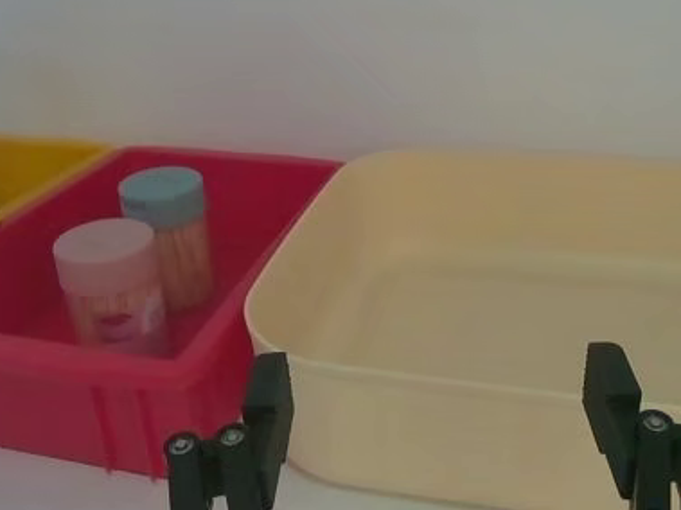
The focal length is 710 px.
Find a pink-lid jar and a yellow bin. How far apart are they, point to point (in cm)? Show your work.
Pink-lid jar: at (106, 255), depth ≈ 35.3 cm
Yellow bin: at (22, 169), depth ≈ 54.4 cm
Gap in the image plane ≈ 15.6 cm
Depth gap = 54.4 - 35.3 = 19.1 cm
Straight-line distance = √(gap in the image plane² + depth gap²) = √(15.6² + 19.1²) = 24.7 cm
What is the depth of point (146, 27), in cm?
55.5
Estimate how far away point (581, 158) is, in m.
0.488
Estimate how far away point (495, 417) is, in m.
0.270
